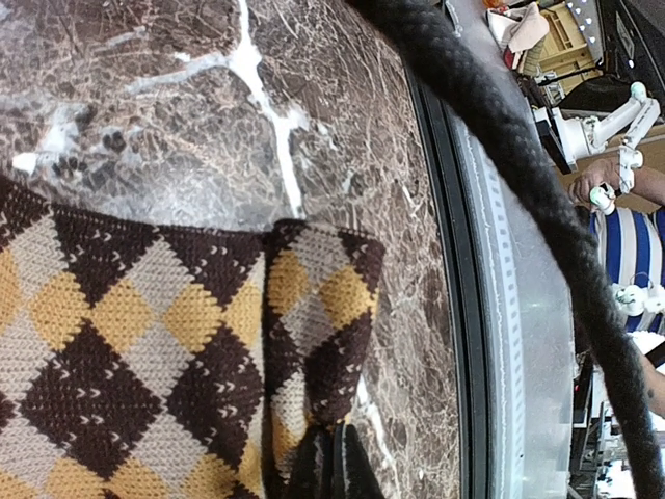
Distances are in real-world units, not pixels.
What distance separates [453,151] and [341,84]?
10.8 centimetres

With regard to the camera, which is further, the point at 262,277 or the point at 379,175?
the point at 379,175

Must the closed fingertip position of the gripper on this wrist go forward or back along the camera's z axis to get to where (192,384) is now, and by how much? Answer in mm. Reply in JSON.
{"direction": "back", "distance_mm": 23}

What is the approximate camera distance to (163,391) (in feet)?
0.216

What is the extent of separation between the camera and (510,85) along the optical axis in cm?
45.6

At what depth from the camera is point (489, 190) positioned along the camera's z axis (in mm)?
247

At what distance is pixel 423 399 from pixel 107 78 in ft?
0.551

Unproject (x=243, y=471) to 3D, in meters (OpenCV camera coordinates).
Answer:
(-0.019, 0.053, 0.073)

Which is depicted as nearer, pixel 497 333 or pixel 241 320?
pixel 241 320

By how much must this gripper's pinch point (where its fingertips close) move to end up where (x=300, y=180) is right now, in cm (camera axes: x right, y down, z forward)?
(-1.0, -7.7, 2.3)

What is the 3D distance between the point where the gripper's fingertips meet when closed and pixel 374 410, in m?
0.036

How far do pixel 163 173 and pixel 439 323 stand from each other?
0.139m

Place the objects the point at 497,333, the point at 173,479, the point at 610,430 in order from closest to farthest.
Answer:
the point at 173,479, the point at 497,333, the point at 610,430

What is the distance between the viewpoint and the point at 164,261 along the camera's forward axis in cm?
7.3

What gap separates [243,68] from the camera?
4.15 inches

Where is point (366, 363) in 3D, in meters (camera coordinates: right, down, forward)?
(0.015, 0.041, 0.125)

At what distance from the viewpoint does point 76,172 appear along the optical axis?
0.066 m

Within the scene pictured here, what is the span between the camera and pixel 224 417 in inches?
2.84

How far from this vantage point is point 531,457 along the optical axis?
27.0 cm

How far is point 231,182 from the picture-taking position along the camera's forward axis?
0.316 ft

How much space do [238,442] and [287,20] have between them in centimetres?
14.8

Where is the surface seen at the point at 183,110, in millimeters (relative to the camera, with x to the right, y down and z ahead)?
(-39, -39, 88)

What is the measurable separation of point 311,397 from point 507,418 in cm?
21.1

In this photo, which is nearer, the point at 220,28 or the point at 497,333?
the point at 220,28

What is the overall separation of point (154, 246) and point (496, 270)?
8.63 inches

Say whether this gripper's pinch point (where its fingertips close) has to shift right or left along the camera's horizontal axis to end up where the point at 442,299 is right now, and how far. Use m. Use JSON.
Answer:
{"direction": "right", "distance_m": 0.057}

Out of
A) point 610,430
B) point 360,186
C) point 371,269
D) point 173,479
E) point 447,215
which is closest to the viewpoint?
point 173,479
